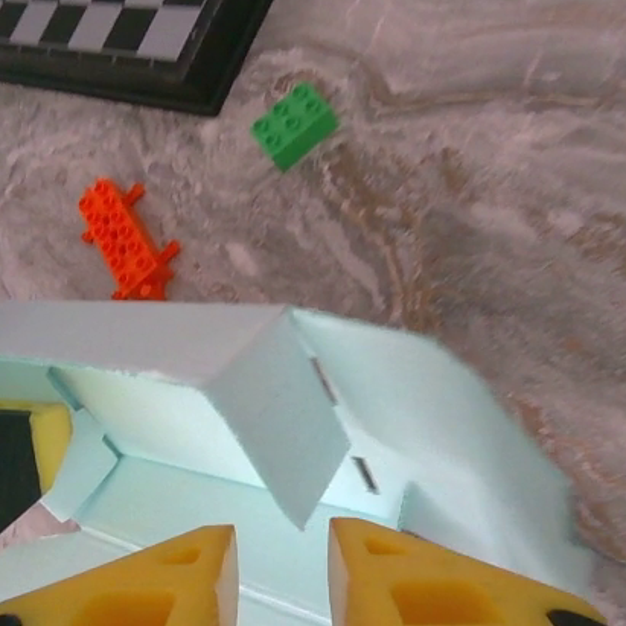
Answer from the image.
Question: Q: fingertip offset to the green block at 299,119 in gripper frame? Use mm.
Answer: right 15, up 30, forward 320

